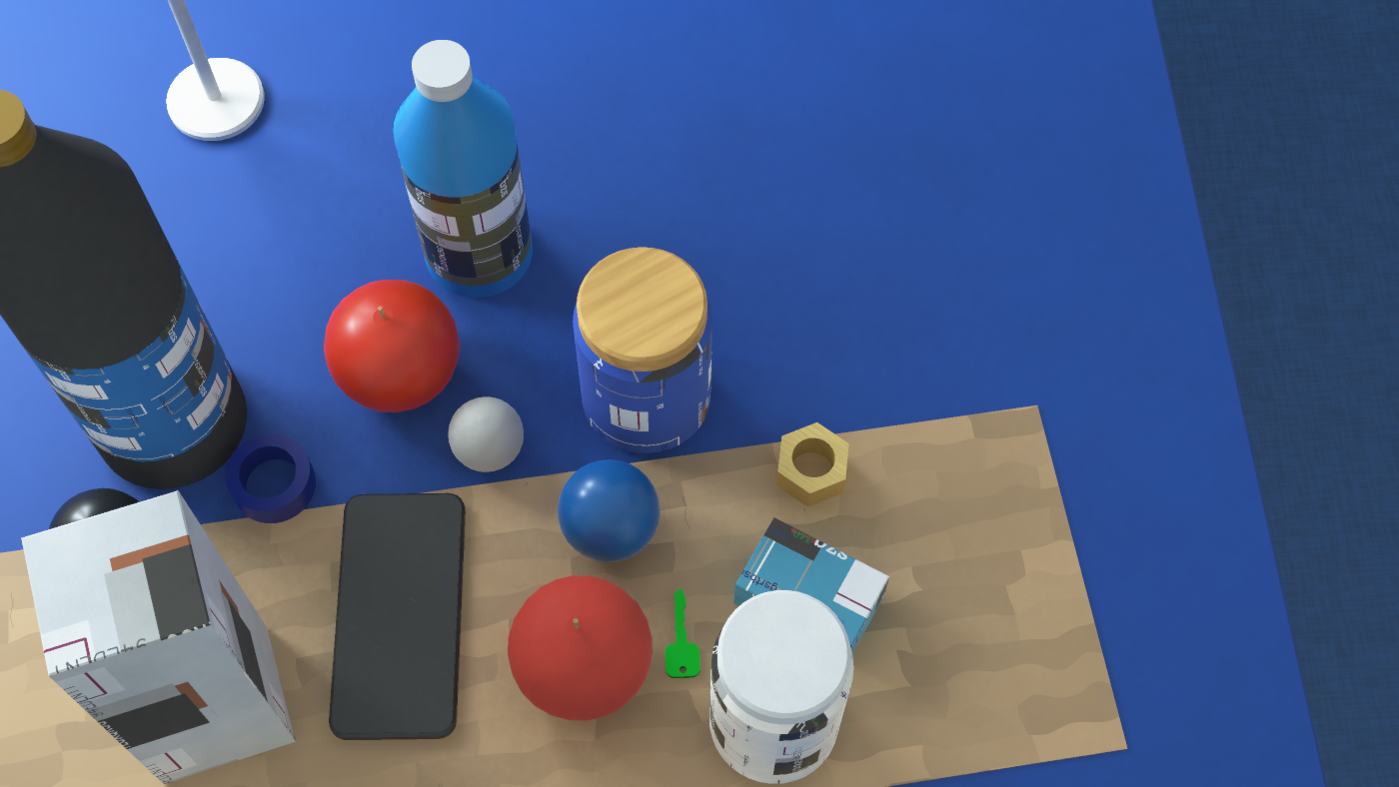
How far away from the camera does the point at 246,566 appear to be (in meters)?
1.036

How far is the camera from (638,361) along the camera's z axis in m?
0.963

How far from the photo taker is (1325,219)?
1930 mm

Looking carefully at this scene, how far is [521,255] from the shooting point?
43.26 inches

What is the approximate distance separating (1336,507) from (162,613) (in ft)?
4.252

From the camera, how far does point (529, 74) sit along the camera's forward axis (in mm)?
1183

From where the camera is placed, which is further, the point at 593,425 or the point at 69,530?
the point at 593,425

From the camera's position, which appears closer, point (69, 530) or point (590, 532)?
point (69, 530)

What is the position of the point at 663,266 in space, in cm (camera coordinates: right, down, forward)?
(-2.0, -6.8, 98.6)

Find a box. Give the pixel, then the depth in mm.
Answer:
(157, 638), 811 mm

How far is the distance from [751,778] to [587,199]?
37.7cm

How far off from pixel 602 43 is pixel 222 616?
497 millimetres

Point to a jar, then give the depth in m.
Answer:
(644, 350), 0.964 m

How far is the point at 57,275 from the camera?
0.844 metres

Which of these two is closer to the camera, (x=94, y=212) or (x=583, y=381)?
(x=94, y=212)

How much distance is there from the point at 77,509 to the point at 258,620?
11.4cm

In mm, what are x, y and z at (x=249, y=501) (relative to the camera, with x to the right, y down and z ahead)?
(-252, 61, 1033)

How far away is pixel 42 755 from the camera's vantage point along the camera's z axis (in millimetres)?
989

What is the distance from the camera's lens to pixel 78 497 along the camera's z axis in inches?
39.35
